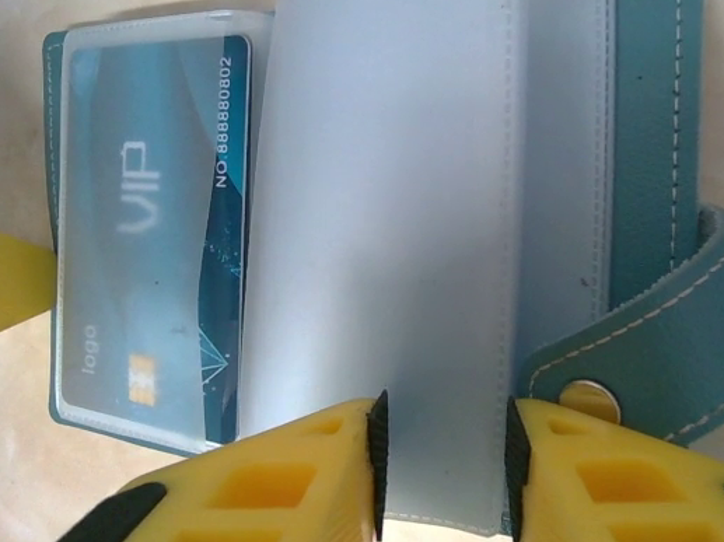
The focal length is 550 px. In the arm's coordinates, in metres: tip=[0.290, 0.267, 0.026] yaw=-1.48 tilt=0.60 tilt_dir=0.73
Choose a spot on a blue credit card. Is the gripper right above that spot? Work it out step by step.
Blue credit card: pixel (150, 198)
Spot straight below the gripper: (449, 423)
Offset right in the picture ~ -0.070 m
Offset up in the picture ~ 0.040 m
Picture right, in the arm's axes = (cos(yaw), sin(yaw)) = (cos(-1.48), sin(-1.48)) = (0.091, -0.996)
Picture up, in the arm's axes = (-sin(yaw), cos(yaw)) = (0.996, 0.091)
Move = offset right * picture right + offset up * picture up = -0.070 * (0.091, -0.996) + 0.040 * (0.996, 0.091) = (0.033, 0.073) m
New position = tip + move = (0.290, 0.267) + (0.033, 0.073) = (0.323, 0.340) m
Length of the move = sqrt(0.033**2 + 0.073**2) = 0.080 m
Lined up (within 0.02 m)? 0.080 >= 0.02, so no
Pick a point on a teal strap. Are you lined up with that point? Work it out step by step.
Teal strap: pixel (695, 339)
Spot straight below the gripper: (449, 423)
Offset right in the picture ~ 0.039 m
Offset up in the picture ~ 0.017 m
Picture right, in the arm's axes = (cos(yaw), sin(yaw)) = (cos(-1.48), sin(-1.48)) = (0.091, -0.996)
Picture up, in the arm's axes = (-sin(yaw), cos(yaw)) = (0.996, 0.091)
Move = offset right * picture right + offset up * picture up = 0.039 * (0.091, -0.996) + 0.017 * (0.996, 0.091) = (0.020, -0.037) m
New position = tip + move = (0.290, 0.267) + (0.020, -0.037) = (0.310, 0.230) m
Length of the move = sqrt(0.020**2 + (-0.037)**2) = 0.042 m
Lined up (within 0.02 m)? 0.042 >= 0.02, so no
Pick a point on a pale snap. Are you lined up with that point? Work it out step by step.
Pale snap: pixel (593, 398)
Spot straight below the gripper: (449, 423)
Offset right in the picture ~ 0.024 m
Offset up in the picture ~ 0.006 m
Picture right, in the arm's axes = (cos(yaw), sin(yaw)) = (cos(-1.48), sin(-1.48)) = (0.091, -0.996)
Picture up, in the arm's axes = (-sin(yaw), cos(yaw)) = (0.996, 0.091)
Move = offset right * picture right + offset up * picture up = 0.024 * (0.091, -0.996) + 0.006 * (0.996, 0.091) = (0.008, -0.023) m
New position = tip + move = (0.290, 0.267) + (0.008, -0.023) = (0.298, 0.244) m
Length of the move = sqrt(0.008**2 + (-0.023)**2) = 0.024 m
Lined up (within 0.02 m)? 0.024 >= 0.02, so no
